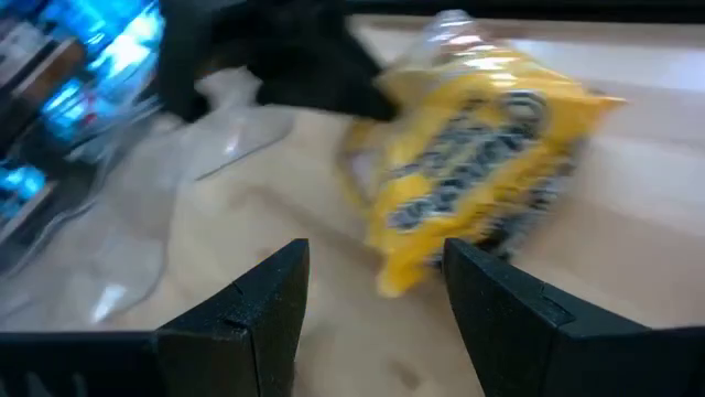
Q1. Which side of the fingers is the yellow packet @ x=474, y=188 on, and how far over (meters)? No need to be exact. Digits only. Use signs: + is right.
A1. +0.05

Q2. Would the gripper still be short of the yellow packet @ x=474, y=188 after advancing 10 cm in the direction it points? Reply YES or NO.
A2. NO

